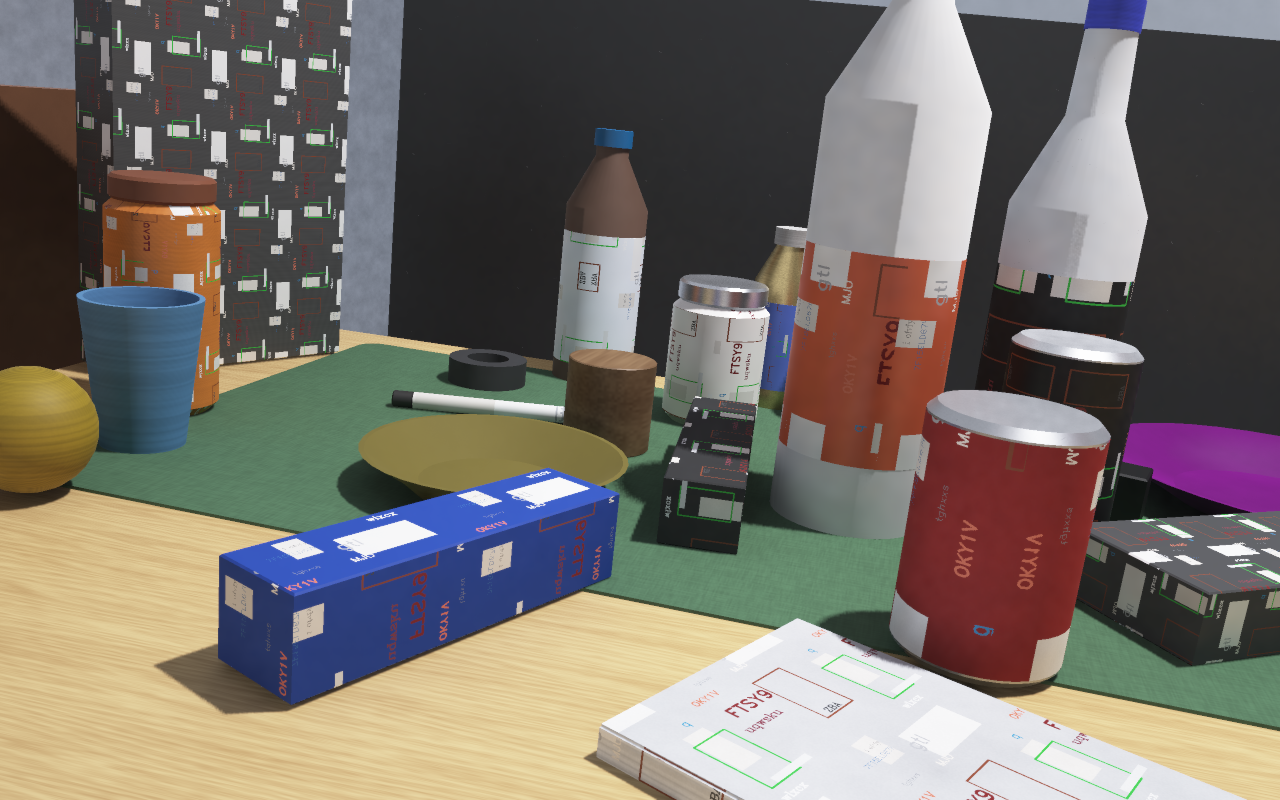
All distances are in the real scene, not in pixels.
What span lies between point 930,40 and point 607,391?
27.8 cm

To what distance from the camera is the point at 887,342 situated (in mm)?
594

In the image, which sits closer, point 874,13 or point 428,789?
point 428,789

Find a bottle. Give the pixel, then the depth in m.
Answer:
[601,255], 0.875 m

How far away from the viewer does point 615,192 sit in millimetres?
871

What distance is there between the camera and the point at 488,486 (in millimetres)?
512

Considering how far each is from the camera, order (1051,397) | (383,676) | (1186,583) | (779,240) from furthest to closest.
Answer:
(779,240)
(1051,397)
(1186,583)
(383,676)

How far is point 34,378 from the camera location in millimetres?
542

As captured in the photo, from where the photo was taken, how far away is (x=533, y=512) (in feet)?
1.593

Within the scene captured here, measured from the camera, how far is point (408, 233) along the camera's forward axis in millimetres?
1341

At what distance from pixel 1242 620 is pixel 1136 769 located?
156 mm

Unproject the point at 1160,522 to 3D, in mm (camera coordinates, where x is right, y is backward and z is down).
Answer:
(271, -587, 64)

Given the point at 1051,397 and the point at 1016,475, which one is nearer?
the point at 1016,475

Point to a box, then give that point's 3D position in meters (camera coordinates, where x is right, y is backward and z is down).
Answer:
(708, 477), at (0.035, -0.579, 0.040)

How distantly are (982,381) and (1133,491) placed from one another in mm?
114

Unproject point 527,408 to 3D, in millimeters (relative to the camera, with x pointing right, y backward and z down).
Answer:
(-78, -778, 6)

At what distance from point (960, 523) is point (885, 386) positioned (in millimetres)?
157

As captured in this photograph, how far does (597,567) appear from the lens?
0.522 m

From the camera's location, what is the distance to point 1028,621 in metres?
0.454
